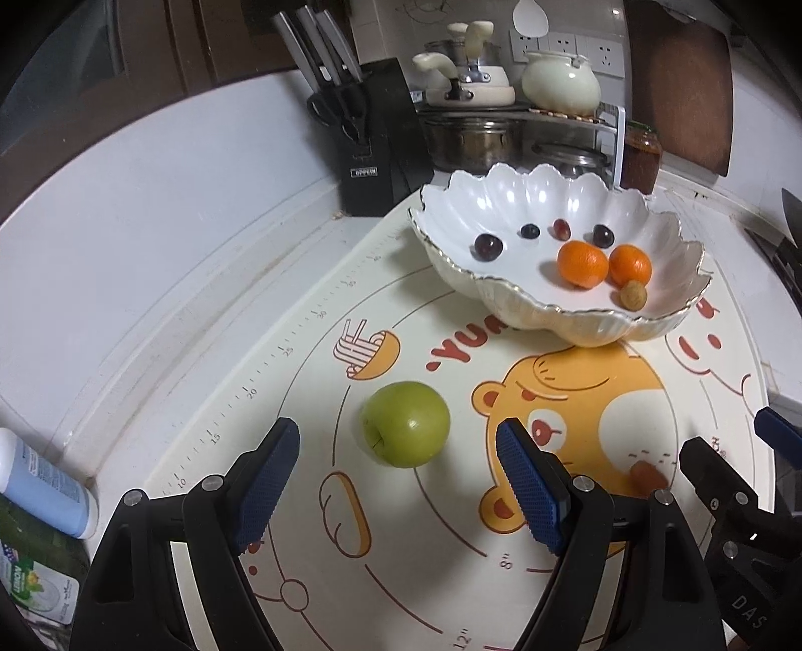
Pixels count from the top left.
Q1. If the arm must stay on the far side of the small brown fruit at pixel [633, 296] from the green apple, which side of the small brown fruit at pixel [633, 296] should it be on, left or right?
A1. right

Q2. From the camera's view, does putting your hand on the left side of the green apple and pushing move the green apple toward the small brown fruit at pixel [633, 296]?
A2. yes

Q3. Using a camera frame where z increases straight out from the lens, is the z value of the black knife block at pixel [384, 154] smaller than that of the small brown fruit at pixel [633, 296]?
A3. no

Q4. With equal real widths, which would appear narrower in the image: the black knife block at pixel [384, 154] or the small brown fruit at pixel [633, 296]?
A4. the black knife block

